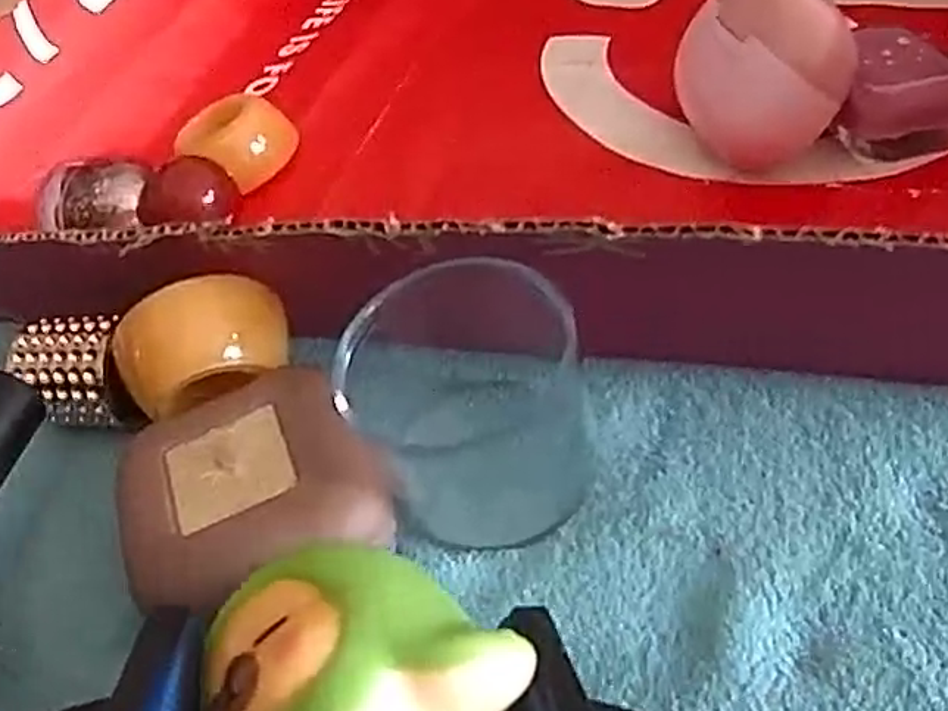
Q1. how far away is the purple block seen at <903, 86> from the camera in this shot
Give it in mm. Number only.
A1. 167

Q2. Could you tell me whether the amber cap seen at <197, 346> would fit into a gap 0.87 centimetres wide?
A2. Nope.

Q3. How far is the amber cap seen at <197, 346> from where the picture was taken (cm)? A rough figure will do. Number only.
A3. 17

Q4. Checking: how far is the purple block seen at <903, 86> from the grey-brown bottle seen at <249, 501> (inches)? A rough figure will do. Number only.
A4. 7

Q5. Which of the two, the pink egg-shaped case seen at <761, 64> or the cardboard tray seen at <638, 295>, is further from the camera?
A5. pink egg-shaped case

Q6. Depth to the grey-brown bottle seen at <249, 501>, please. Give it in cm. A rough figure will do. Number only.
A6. 15

